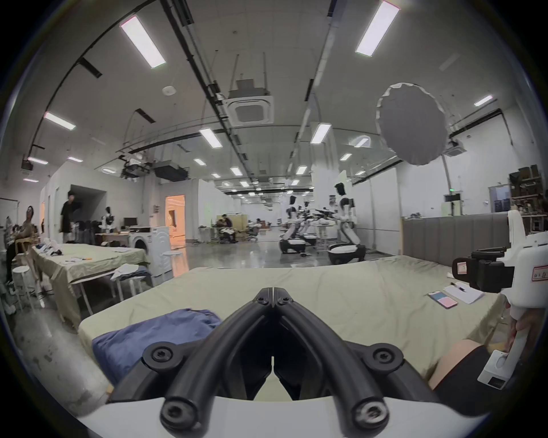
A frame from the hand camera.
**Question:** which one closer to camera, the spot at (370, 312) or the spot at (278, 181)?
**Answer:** The spot at (370, 312).

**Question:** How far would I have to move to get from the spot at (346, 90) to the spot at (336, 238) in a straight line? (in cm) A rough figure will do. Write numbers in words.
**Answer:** Five hundred fifty-one centimetres.

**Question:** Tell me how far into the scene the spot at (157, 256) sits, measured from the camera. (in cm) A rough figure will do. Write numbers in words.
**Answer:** Two hundred twenty-two centimetres.

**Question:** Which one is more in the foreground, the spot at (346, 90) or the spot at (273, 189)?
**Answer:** The spot at (346, 90).

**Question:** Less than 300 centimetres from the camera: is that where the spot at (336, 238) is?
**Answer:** No.

